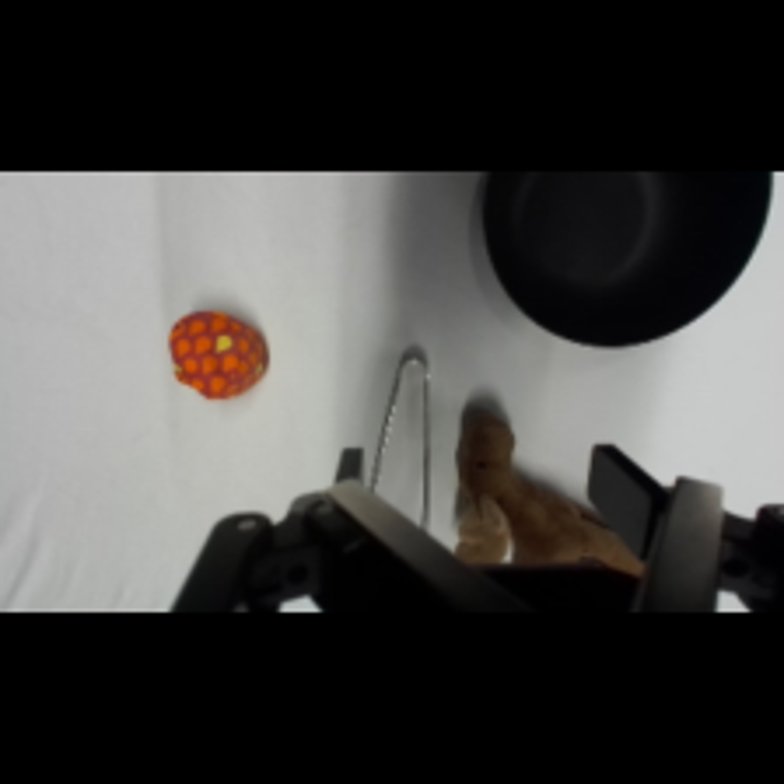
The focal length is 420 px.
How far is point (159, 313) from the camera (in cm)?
34.8
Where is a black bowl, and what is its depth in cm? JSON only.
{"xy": [621, 253], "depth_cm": 32.3}
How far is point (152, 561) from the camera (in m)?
0.41
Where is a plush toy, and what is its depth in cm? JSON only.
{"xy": [516, 516], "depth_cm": 32.9}
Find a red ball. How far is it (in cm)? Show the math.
Pixel: (218, 355)
Edge pixels: (218, 313), (218, 397)
Apparent span = 397 - 313 = 84 px
Physical span ≈ 6.2 cm
Distance from the camera = focal length · physical span / apparent span = 420 · 6.2 / 84 = 31.0 cm
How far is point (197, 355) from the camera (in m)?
0.30
